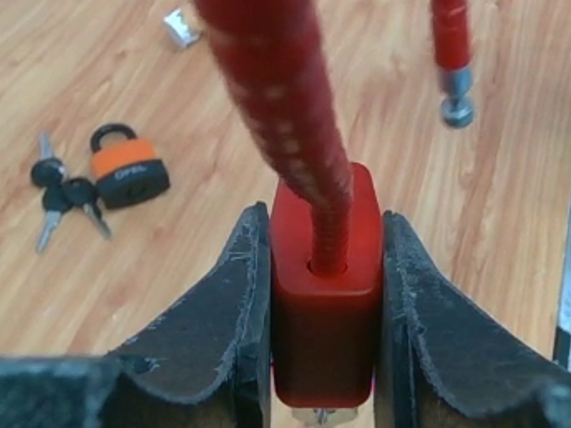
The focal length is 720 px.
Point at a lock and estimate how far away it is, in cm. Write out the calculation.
Position in the image: (128, 170)
Opposite edges: (91, 174), (155, 152)
Span in the image = √((155 - 91)² + (174 - 152)²) = 68 px
Real span ≈ 4.4 cm
Distance from the camera = focal length × real span / span in the image = 720 × 4.4 / 68 = 46.6 cm
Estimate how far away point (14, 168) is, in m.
0.501
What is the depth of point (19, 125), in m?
0.528
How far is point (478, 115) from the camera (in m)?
0.562
